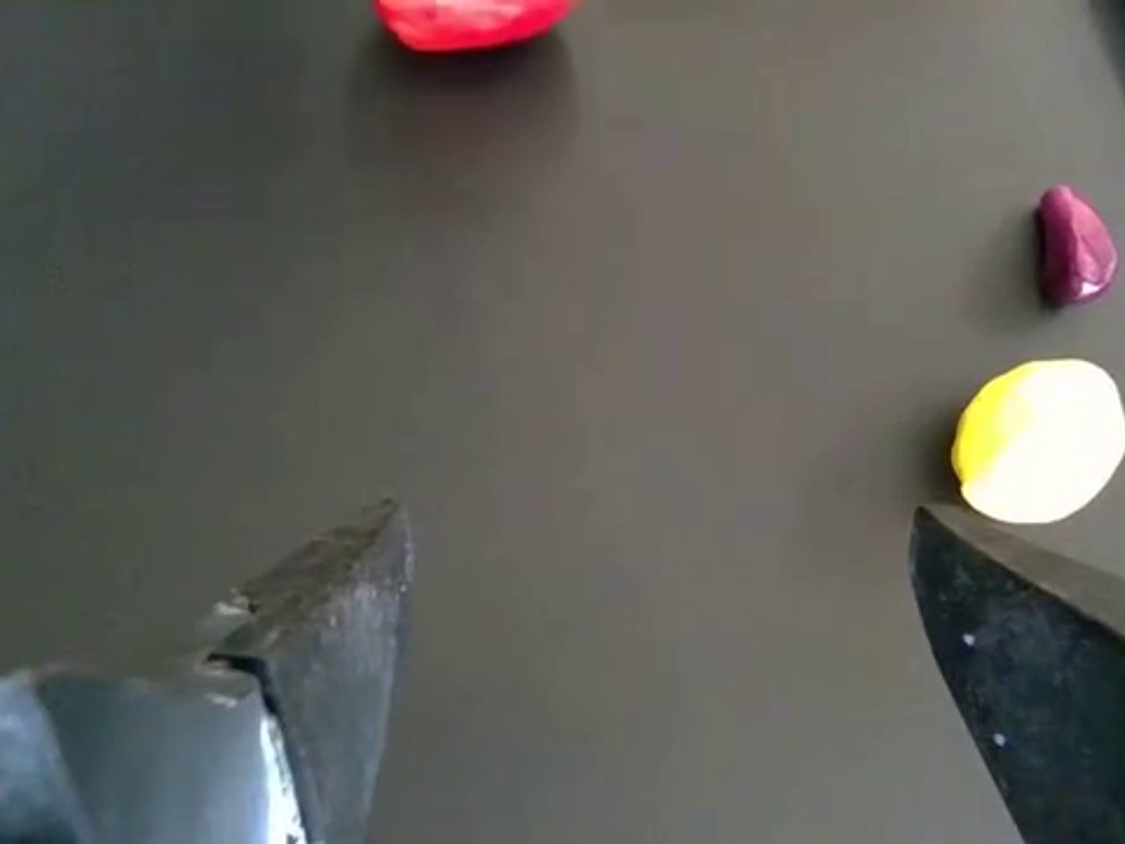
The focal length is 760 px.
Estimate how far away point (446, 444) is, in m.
0.263
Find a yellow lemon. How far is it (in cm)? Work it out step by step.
Pixel: (1039, 444)
Opposite edges: (1039, 362), (1039, 521)
Apparent span = 521 - 362 = 159 px
Real span ~ 5.6 cm
Depth = focal length * real span / apparent span = 760 * 5.6 / 159 = 26.8 cm
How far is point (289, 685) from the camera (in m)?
0.064
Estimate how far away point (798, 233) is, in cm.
31.5
